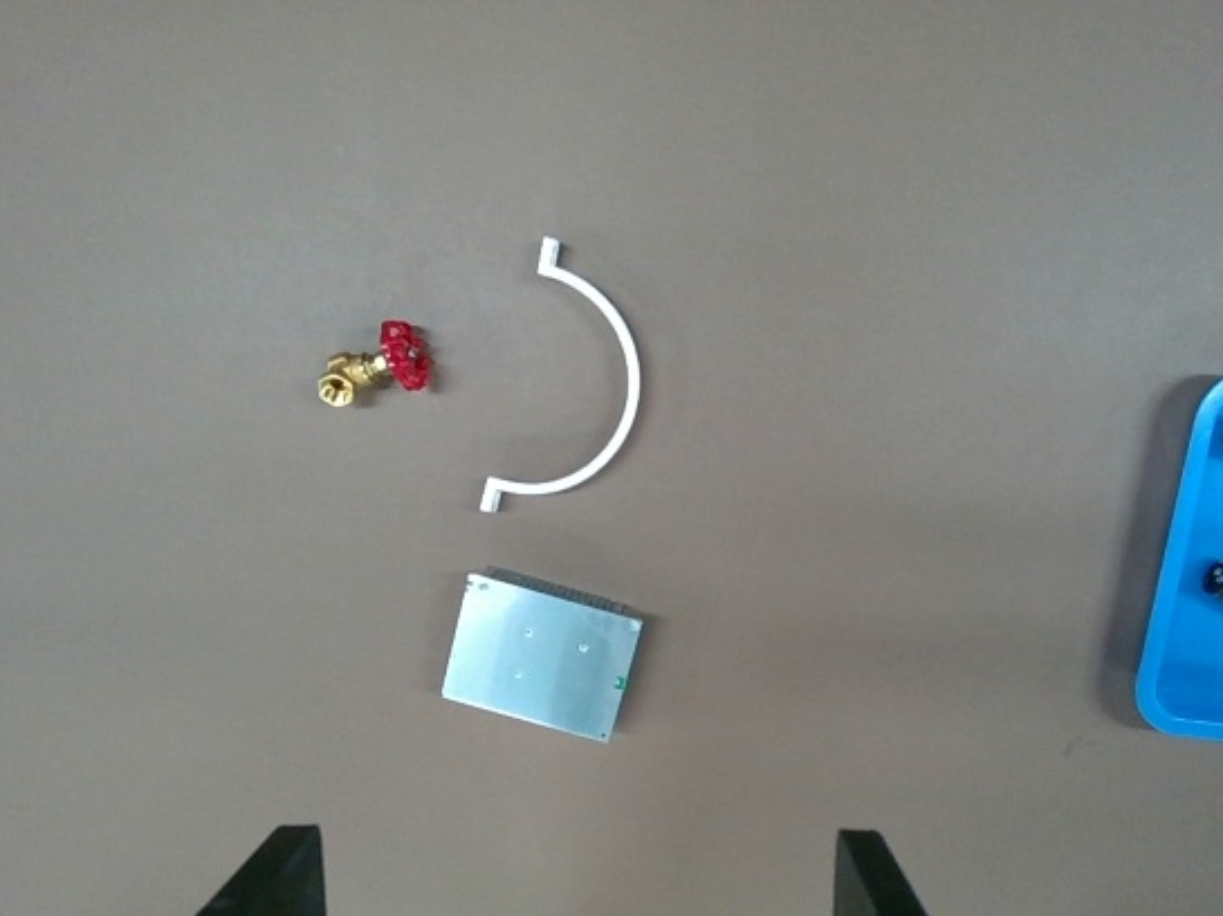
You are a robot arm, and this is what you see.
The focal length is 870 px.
Q: the grey metal box broader than 30 cm
A: No.
Q: I want to know how far the white curved bracket located at column 548, row 268 is from the grey metal box located at column 544, row 652. (Unit: cm) Digits only.
A: 27.3
